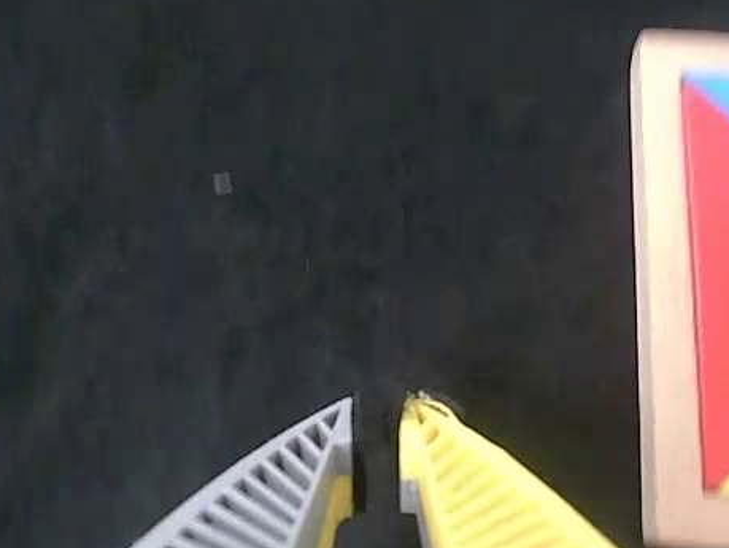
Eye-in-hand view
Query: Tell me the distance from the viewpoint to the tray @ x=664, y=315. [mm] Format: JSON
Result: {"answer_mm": 148}
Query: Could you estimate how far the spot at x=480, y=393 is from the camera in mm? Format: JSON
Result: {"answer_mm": 149}
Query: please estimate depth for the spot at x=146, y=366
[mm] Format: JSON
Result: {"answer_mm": 154}
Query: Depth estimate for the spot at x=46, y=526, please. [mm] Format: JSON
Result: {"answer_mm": 146}
